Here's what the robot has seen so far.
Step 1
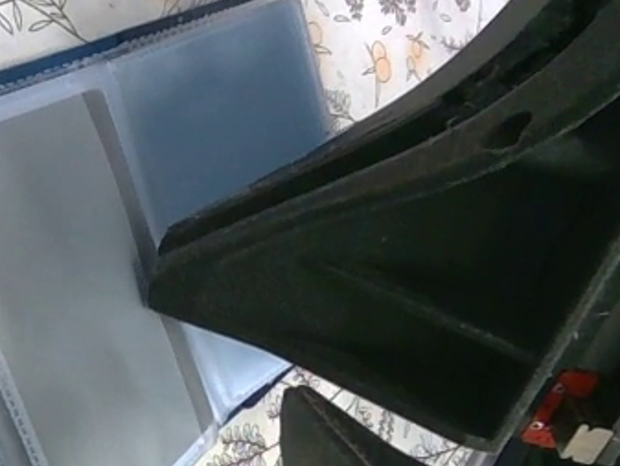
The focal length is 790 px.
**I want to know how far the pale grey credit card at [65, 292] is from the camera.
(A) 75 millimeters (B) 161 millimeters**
B

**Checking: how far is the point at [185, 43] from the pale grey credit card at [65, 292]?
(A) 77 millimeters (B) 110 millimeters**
A

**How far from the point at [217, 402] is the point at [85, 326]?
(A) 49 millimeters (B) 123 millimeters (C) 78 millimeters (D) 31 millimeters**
A

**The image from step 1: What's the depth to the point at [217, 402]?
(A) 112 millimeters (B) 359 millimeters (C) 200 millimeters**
C

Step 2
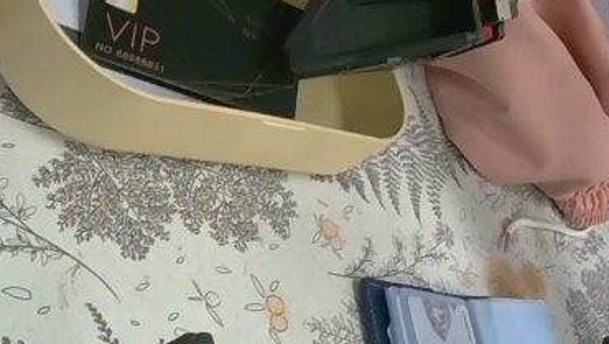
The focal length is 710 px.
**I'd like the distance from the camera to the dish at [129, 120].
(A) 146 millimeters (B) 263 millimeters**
B

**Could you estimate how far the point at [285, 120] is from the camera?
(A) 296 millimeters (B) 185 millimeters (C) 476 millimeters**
A

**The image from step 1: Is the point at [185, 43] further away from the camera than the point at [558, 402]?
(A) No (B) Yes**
B

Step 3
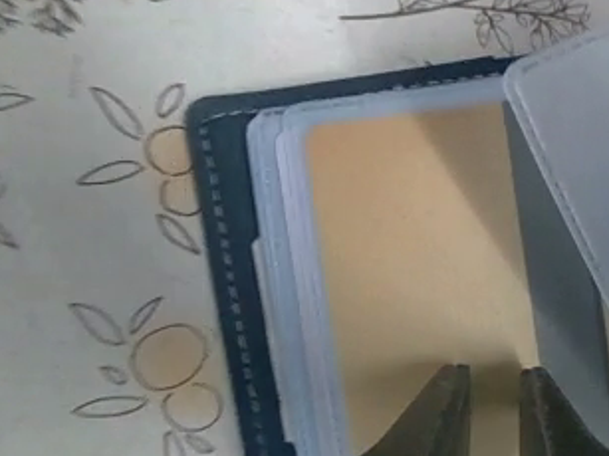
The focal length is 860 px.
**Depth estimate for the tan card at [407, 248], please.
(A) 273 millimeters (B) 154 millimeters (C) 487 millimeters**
B

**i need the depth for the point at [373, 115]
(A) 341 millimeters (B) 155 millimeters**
B

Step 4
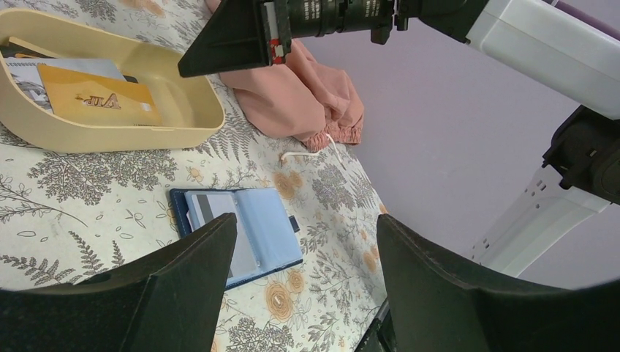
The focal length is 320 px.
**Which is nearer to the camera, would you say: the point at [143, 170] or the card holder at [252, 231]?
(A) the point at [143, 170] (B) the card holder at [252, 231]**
A

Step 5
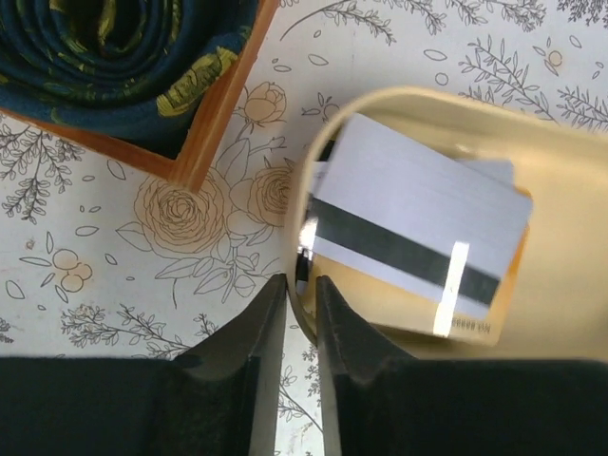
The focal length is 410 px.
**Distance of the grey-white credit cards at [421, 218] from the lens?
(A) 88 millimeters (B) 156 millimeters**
B

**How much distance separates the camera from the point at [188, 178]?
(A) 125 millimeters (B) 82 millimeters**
A

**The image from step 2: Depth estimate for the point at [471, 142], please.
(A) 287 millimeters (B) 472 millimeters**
B

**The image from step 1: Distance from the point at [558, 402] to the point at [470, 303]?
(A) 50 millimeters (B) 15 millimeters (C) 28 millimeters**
C

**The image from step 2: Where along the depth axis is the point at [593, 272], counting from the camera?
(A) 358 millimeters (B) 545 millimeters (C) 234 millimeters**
B

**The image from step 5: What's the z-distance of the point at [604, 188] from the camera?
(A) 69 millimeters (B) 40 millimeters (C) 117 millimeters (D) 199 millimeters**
D

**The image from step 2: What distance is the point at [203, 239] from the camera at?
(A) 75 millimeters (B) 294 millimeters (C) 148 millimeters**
B

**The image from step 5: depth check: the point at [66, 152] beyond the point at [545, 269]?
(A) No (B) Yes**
A

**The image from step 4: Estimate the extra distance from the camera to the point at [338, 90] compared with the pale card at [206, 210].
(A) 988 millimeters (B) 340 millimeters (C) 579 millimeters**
B

